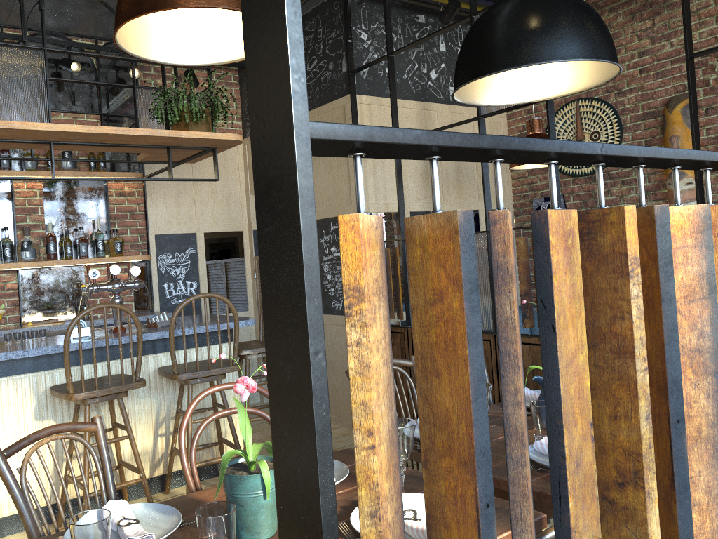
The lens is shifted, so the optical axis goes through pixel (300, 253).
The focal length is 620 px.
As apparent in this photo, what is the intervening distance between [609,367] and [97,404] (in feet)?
11.1

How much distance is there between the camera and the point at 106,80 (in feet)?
17.2

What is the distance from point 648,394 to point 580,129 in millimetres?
4863

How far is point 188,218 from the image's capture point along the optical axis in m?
5.61

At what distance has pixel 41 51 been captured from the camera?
142 inches

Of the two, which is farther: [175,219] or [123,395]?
[175,219]

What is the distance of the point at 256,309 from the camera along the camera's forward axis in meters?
5.90

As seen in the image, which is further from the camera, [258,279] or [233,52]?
[258,279]

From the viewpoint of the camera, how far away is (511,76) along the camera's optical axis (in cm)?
230

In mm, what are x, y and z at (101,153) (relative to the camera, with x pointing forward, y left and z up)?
(5122, 1652, 830)

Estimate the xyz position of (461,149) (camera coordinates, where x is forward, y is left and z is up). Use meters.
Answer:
(0.44, -0.11, 0.07)

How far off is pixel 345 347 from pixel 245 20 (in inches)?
177

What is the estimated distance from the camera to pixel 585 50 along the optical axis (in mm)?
1811

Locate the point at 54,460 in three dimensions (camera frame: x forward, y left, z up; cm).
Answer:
(176, 70, -59)

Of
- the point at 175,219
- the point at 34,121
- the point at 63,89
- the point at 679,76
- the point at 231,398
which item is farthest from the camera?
the point at 175,219

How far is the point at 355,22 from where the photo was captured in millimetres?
4627

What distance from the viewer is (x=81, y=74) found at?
515cm

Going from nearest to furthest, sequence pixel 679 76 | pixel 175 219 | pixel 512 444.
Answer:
pixel 512 444 < pixel 679 76 < pixel 175 219

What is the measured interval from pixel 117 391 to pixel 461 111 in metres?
3.60

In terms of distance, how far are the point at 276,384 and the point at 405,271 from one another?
12.7 ft

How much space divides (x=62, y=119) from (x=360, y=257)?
5.18 metres

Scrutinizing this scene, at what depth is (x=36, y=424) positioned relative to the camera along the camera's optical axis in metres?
3.34

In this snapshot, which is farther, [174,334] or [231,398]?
[231,398]
